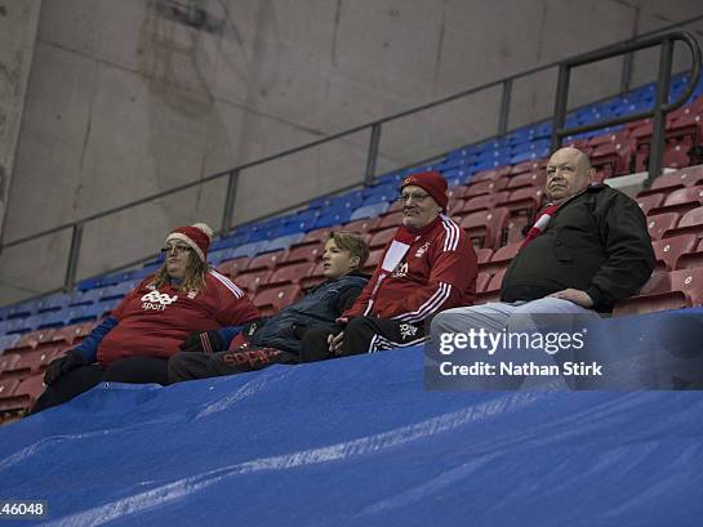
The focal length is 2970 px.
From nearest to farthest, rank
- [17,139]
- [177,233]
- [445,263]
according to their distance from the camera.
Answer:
[445,263], [177,233], [17,139]

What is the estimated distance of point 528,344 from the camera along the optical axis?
7773 mm

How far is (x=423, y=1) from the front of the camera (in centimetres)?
2759

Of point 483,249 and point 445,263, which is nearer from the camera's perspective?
point 445,263

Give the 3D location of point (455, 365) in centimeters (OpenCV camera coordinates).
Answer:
(28, 28, 803)

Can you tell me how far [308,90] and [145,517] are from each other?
62.2 feet

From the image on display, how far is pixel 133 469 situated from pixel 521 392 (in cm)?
182

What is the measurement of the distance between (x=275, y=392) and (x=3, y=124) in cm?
1381

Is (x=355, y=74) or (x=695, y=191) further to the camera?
(x=355, y=74)

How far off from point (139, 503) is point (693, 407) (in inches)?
73.4

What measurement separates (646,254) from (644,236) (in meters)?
0.07

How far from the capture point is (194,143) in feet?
82.7

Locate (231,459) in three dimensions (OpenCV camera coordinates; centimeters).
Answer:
(-33, 54, 814)

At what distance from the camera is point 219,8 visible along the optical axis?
83.4ft

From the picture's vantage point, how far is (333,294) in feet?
36.7

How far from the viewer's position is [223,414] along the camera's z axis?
9399mm

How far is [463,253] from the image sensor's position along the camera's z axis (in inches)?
396

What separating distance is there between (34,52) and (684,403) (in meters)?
17.5

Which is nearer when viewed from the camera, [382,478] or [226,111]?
[382,478]

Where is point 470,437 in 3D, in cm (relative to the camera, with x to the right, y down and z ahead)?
(28, 42, 712)

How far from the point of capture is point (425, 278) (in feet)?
33.6

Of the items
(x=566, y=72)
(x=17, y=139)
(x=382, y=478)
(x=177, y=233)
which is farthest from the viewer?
(x=17, y=139)

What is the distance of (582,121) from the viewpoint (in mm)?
23827
